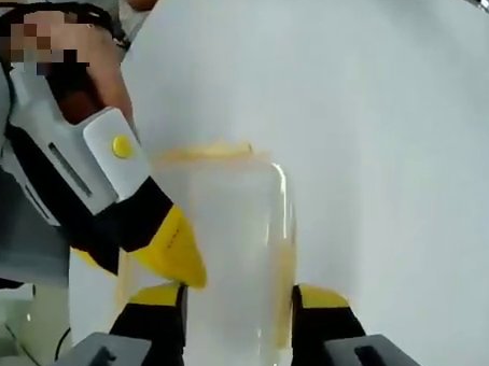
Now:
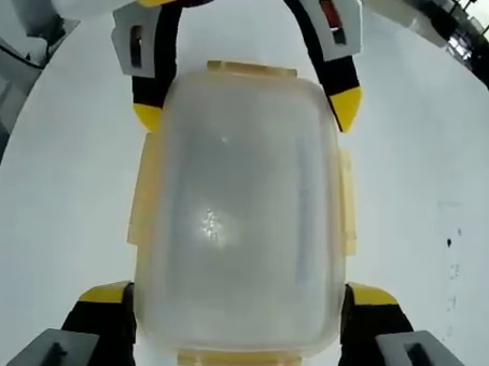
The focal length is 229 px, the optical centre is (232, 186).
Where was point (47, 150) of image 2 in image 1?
[153, 91]
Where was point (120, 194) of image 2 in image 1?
[228, 101]
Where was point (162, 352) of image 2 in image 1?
[270, 222]
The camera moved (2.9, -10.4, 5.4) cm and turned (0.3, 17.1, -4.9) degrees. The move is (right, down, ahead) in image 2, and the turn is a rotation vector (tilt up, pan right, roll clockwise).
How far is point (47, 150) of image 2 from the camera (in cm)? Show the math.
Same point in image 1: (153, 91)
Lens distortion: too large to triangulate
Depth ≈ 19.4 cm
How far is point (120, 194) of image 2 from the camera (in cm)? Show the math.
Same point in image 1: (228, 101)
Lens distortion: too large to triangulate
Depth ≈ 18.2 cm
